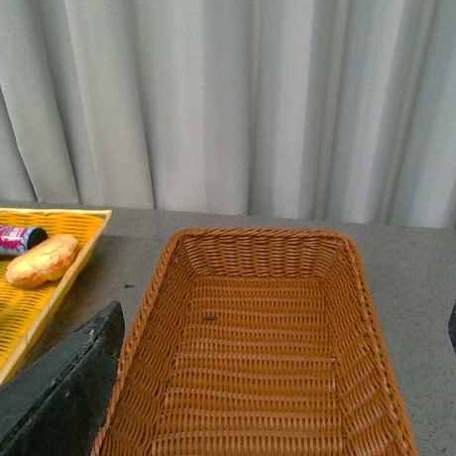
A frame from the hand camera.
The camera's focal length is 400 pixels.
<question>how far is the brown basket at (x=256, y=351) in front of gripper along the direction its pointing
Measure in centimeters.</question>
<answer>22.1</answer>
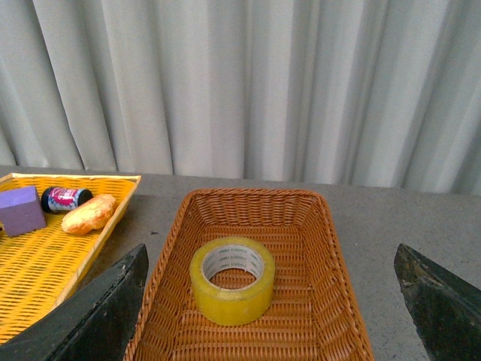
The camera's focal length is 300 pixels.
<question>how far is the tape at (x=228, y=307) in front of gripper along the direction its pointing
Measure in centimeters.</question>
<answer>15.2</answer>
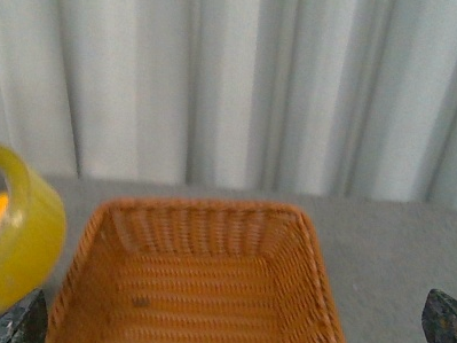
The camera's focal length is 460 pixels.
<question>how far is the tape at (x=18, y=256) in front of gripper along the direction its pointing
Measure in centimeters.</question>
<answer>14.4</answer>
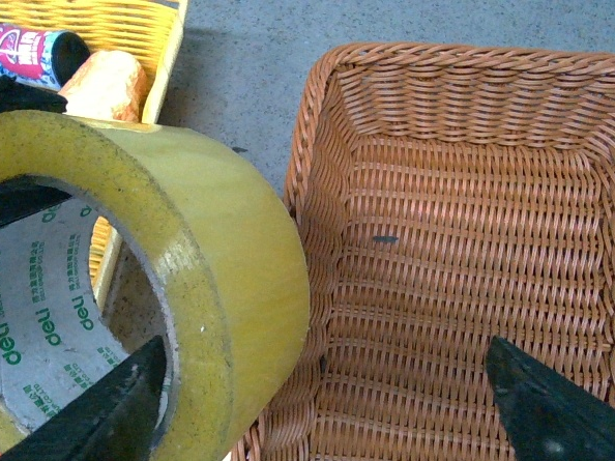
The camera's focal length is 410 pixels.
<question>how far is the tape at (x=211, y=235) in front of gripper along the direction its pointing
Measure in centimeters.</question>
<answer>0.7</answer>
